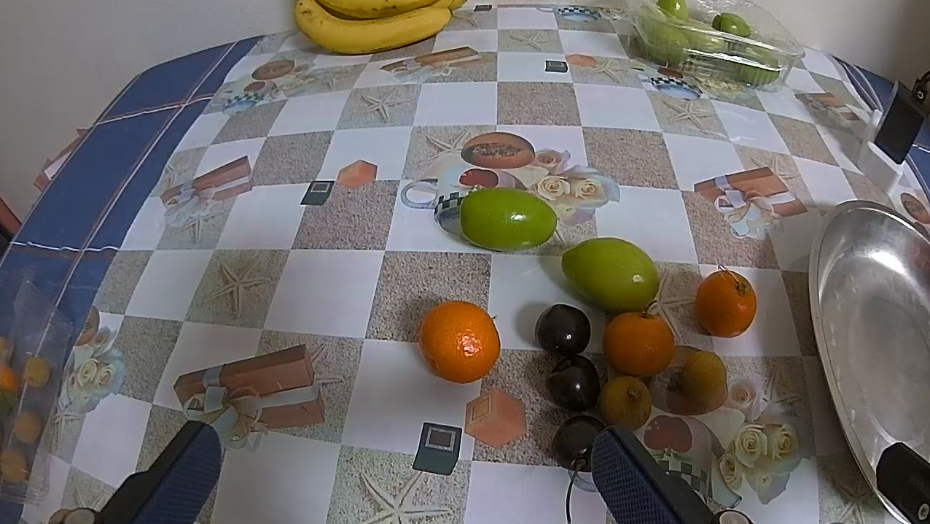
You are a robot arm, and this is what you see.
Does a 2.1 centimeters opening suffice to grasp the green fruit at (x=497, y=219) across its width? no
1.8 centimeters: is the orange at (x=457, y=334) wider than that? yes
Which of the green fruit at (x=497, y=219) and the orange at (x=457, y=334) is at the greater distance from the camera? the green fruit
